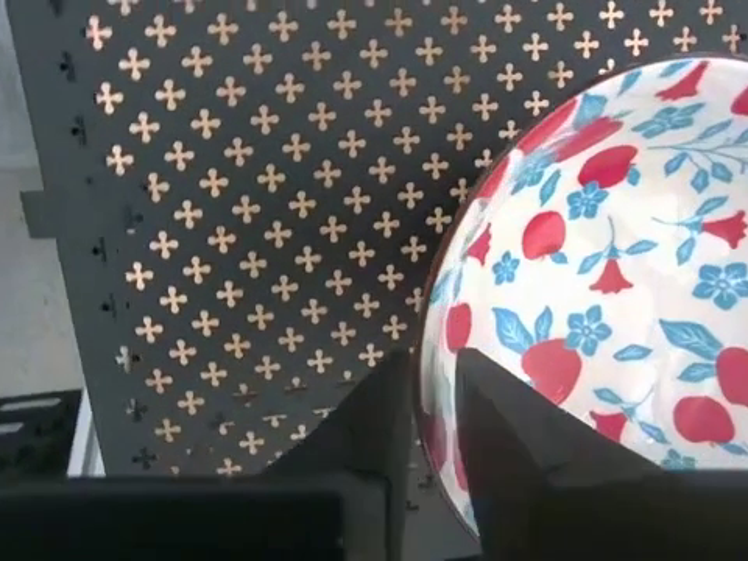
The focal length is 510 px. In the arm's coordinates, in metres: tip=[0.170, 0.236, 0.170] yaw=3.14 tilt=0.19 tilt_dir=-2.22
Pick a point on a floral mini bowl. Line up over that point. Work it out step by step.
Floral mini bowl: pixel (664, 267)
Spot straight below the gripper: (404, 311)
Gap right in the image ≈ 0.070 m
Gap up in the image ≈ 0.016 m
Image right, in the arm's axes = (cos(yaw), sin(yaw)) = (cos(3.14), sin(3.14)) = (-1.000, 0.002)
Image up, in the arm's axes = (-sin(yaw), cos(yaw)) = (-0.002, -1.000)
Move = gap right · image right + gap up · image up = 0.070 · (-1.000, 0.002) + 0.016 · (-0.002, -1.000) = (-0.070, -0.016) m
Target = tip + move = (0.170, 0.236) + (-0.070, -0.016) = (0.100, 0.220) m
Distance to move = √((-0.070)² + (-0.016)²) = 0.072 m
Already lined up (within 0.02 m)? 0.072 ≥ 0.02, so no
